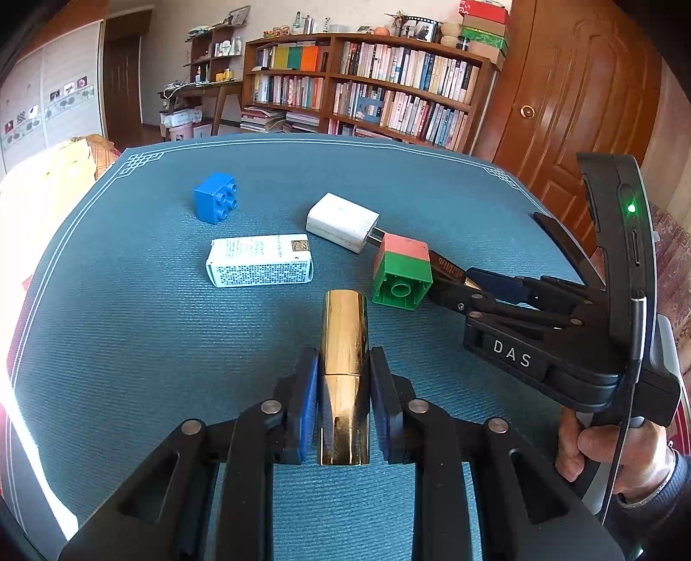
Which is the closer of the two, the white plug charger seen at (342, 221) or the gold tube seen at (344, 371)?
gold tube

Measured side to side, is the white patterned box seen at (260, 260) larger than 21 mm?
yes

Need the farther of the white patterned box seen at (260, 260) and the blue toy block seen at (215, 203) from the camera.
blue toy block

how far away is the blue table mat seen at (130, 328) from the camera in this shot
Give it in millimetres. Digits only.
130

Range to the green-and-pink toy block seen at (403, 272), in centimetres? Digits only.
15.6

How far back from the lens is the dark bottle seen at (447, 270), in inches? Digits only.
7.0

